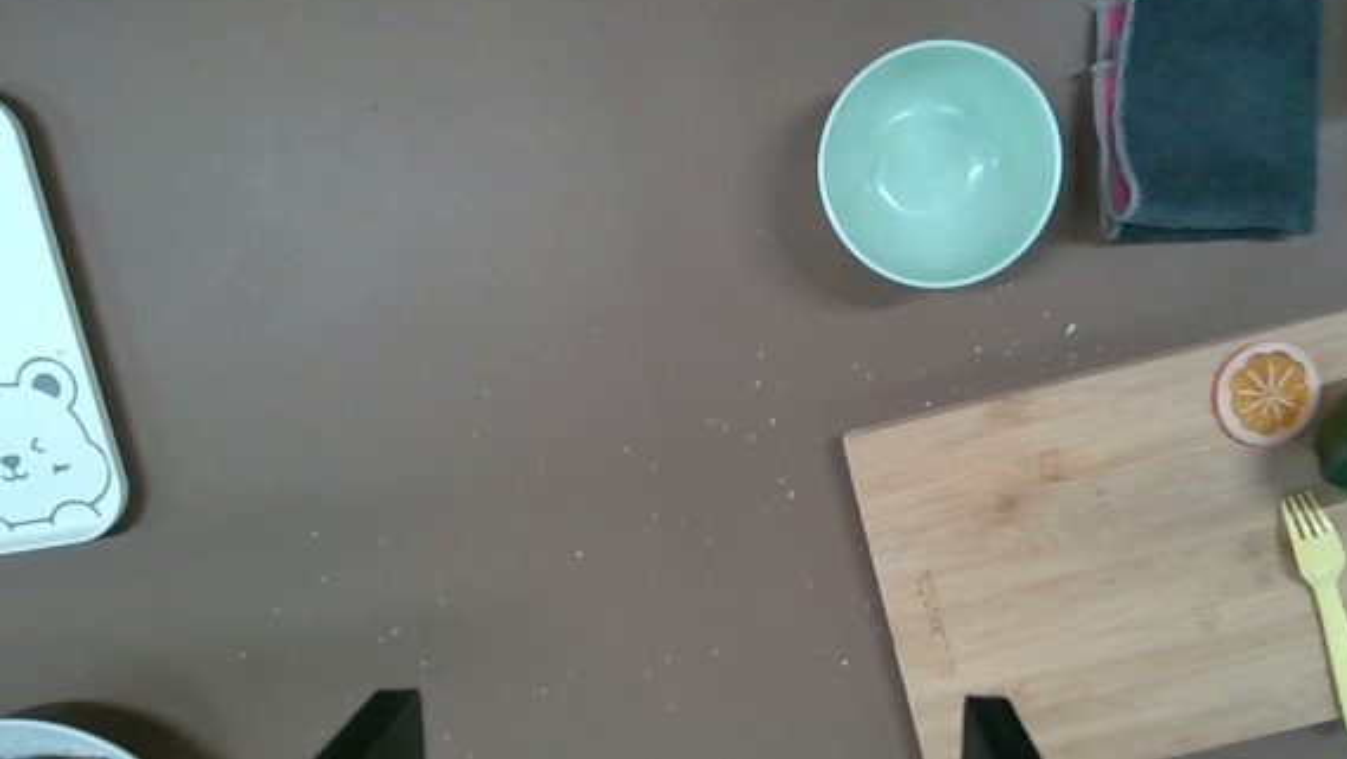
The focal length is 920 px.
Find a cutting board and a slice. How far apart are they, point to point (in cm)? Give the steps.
Cutting board: at (1078, 545), depth ~ 52.2 cm
Slice: at (1267, 386), depth ~ 49.9 cm
Difference across the image ~ 13.3 cm
Depth difference = 52.2 - 49.9 = 2.3 cm
Total distance = sqrt(difference across the image**2 + depth difference**2) = sqrt(13.3**2 + 2.3**2) = 13.5 cm
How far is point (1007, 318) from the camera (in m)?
0.52
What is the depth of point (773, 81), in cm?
50.0
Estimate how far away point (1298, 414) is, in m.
0.50
